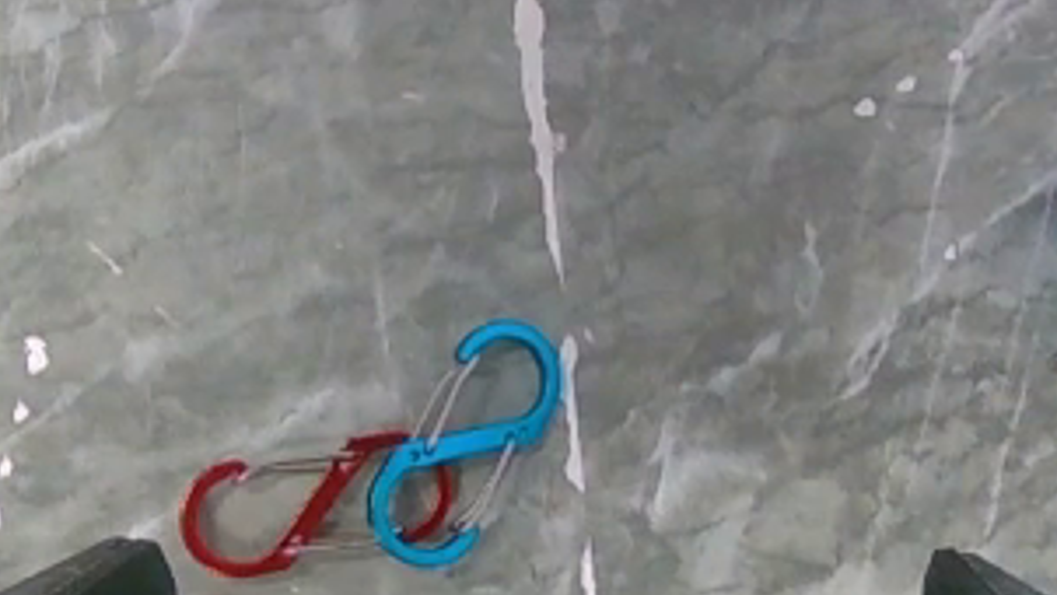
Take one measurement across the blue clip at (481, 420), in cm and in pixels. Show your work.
True span ≈ 5.1 cm
Endpoints: (396, 554), (537, 333)
Span in pixels = sqrt((537 - 396)^2 + (554 - 333)^2) = 262 px
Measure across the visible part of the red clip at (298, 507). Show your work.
True span ≈ 1.9 cm
Endpoints: (290, 459), (307, 552)
Span in pixels = sqrt((307 - 290)^2 + (552 - 459)^2) = 95 px
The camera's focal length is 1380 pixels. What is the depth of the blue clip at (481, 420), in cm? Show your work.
Depth = focal length * true span / span in pixels = 1380 * 5.1 / 262 = 26.9 cm
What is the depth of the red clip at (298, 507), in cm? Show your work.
Depth = focal length * true span / span in pixels = 1380 * 1.9 / 95 = 27.6 cm
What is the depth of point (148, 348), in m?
0.261
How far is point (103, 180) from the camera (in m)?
0.261
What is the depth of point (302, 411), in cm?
26.5
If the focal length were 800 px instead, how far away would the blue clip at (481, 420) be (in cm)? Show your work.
Depth = focal length * true span / span in pixels = 800 * 5.1 / 262 = 15.6 cm
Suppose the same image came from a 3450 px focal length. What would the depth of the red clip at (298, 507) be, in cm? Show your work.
Depth = focal length * true span / span in pixels = 3450 * 1.9 / 95 = 69.0 cm
